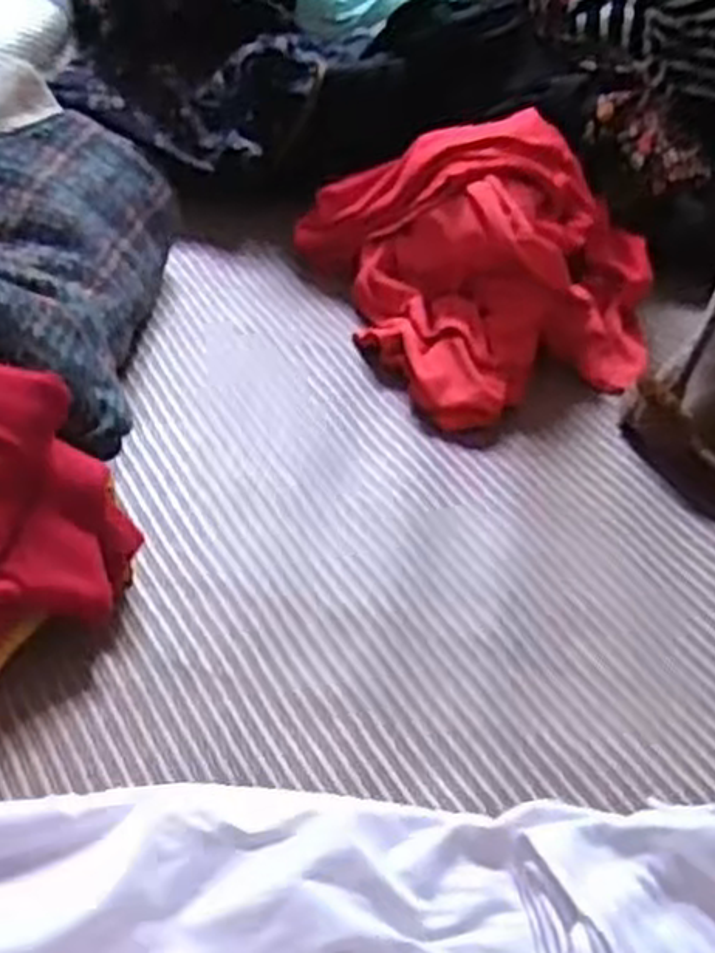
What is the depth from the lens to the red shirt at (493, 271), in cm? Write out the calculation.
Opposite edges: (440, 128), (608, 393)
Physical size across the view ≈ 23.2 cm
Size in pixels = sqrt((608 - 440)^2 + (393 - 128)^2) = 314 px
Focal length ≈ 1170 px
Distance from the camera = focal length * physical size / size in pixels = 1170 * 23.2 / 314 = 86.4 cm
